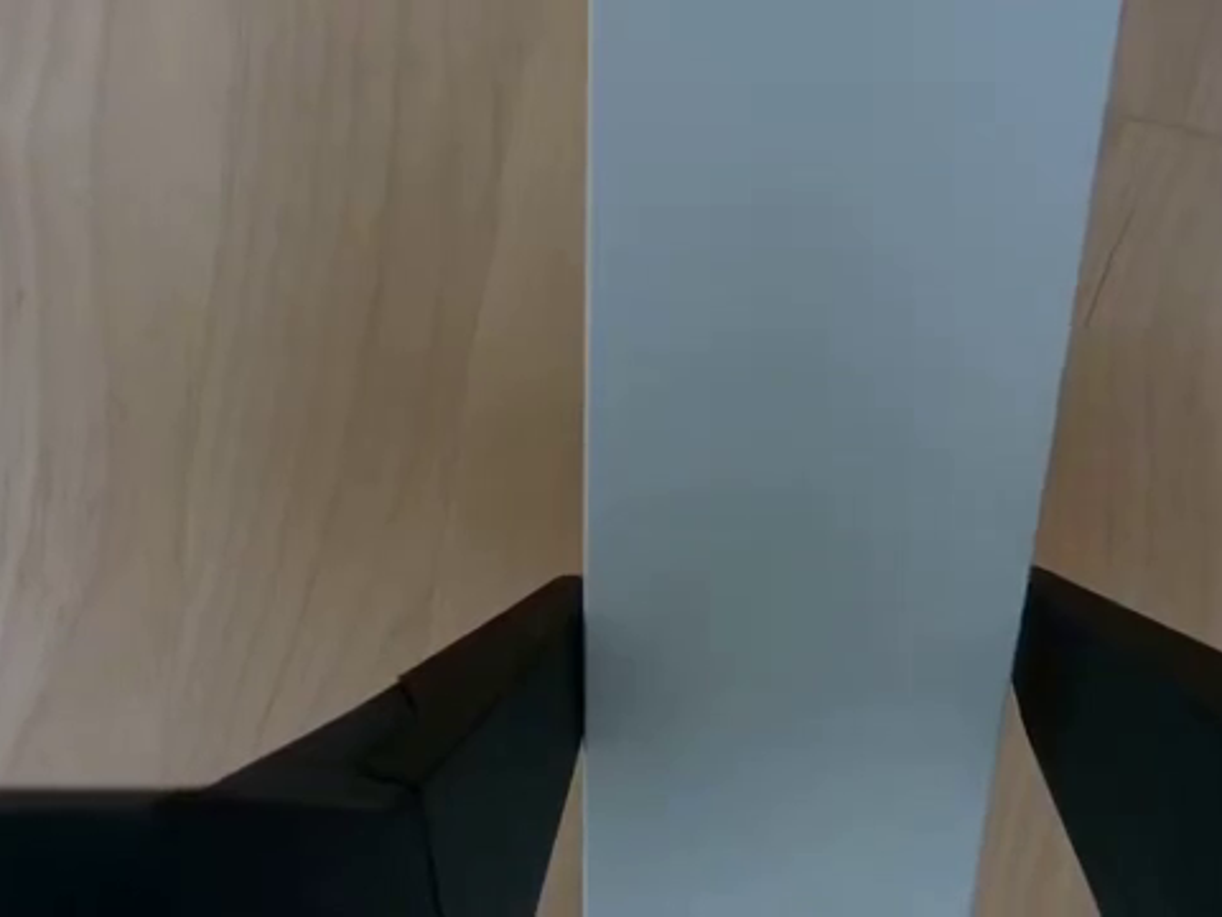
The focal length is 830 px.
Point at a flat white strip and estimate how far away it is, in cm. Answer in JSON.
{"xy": [838, 383], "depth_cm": 8.5}
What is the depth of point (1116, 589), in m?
0.14
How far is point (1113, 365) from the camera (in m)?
0.13
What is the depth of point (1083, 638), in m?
0.08
